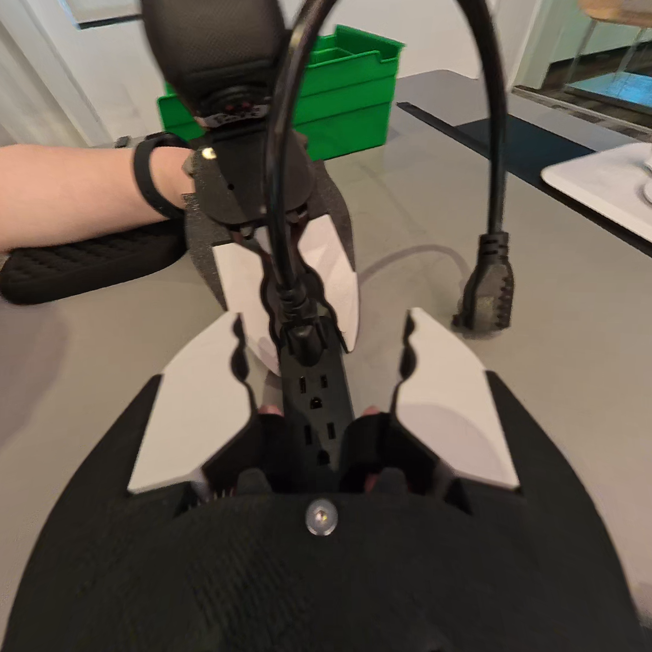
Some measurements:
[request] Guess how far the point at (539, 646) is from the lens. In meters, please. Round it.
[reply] 0.04 m
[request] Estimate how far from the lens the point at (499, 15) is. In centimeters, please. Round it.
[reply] 232 cm
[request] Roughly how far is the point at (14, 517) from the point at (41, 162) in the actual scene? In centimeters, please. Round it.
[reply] 28 cm
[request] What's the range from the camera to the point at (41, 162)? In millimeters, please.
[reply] 246 mm
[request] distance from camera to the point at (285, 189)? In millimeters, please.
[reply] 166 mm
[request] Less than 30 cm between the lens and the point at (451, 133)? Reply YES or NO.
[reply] NO
